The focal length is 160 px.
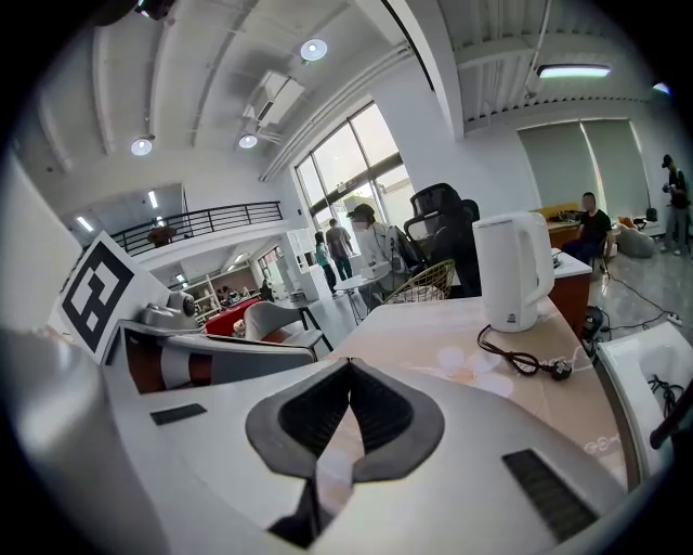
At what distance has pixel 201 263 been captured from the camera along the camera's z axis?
185.21 inches

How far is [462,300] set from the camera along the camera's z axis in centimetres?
49.3

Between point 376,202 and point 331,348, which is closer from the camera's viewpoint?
point 331,348

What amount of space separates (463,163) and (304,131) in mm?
4285

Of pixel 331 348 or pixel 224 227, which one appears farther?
pixel 224 227

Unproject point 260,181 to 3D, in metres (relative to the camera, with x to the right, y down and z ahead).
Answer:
(-3.330, -3.656, 5.229)

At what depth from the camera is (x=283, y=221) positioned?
5.48m

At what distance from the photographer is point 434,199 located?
89.6cm

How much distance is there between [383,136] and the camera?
3.38 m

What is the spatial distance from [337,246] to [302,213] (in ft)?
8.91

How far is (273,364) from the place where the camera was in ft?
0.30

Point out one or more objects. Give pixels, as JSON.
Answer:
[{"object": "white electric kettle", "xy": [518, 271]}]

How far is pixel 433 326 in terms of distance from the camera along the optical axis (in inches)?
17.17

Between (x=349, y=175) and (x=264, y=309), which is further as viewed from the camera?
(x=349, y=175)

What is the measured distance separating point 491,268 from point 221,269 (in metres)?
8.28

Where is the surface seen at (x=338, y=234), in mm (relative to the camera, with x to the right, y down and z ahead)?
(-211, -913, 3360)

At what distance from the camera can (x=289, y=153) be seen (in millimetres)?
4489

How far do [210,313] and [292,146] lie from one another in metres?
5.79
